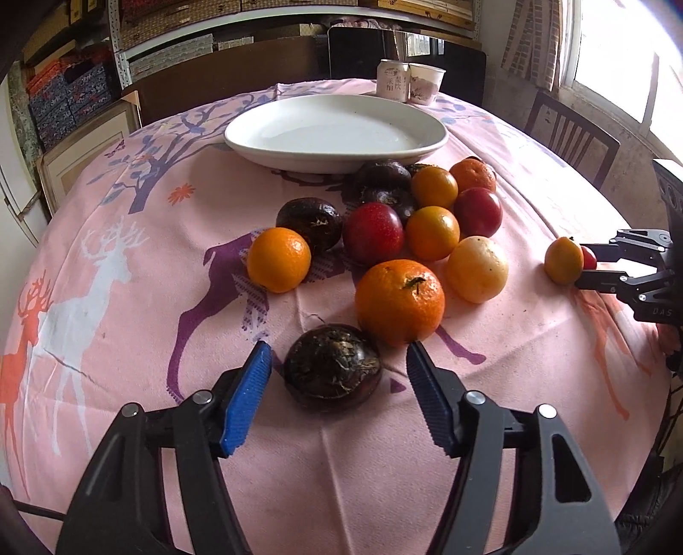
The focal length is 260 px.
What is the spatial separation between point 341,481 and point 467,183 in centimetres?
22.3

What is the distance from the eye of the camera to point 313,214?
15.0 cm

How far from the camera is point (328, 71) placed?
3.002 feet

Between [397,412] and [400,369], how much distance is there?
0.023 meters

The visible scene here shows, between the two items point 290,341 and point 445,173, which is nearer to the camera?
point 290,341

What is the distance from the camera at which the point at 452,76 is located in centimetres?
99.6

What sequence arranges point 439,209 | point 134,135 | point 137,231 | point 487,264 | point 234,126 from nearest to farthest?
point 487,264, point 439,209, point 137,231, point 234,126, point 134,135

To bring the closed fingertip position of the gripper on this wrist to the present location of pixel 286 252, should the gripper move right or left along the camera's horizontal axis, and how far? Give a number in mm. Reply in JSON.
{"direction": "left", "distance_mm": 28}

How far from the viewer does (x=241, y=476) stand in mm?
92

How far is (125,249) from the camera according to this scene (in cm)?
18.1

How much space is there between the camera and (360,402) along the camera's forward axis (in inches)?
4.24

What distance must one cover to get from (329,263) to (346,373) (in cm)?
8.4

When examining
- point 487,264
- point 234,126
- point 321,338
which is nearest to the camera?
point 321,338

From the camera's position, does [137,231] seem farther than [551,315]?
Yes

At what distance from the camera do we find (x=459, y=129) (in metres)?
0.335

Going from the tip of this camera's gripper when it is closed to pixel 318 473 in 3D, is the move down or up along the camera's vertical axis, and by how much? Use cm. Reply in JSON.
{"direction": "down", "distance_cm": 5.2}

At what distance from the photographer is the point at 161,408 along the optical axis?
0.360 ft

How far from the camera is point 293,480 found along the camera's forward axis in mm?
93

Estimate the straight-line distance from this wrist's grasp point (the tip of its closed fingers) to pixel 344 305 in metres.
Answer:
0.029

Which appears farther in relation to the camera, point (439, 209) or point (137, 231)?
point (137, 231)

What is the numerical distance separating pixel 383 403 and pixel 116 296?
20.4 centimetres

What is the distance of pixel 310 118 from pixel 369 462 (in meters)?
0.391

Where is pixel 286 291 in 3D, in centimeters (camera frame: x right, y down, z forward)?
(-3.0, 0.6, 15.1)

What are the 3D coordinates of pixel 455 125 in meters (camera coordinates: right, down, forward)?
(0.192, -0.255, 0.345)

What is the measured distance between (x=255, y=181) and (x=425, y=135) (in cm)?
20.8

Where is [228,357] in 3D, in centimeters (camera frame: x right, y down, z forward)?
(-6.0, 4.2, 13.1)

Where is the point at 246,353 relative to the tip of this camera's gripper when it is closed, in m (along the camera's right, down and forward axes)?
(-0.050, 0.005, 0.002)
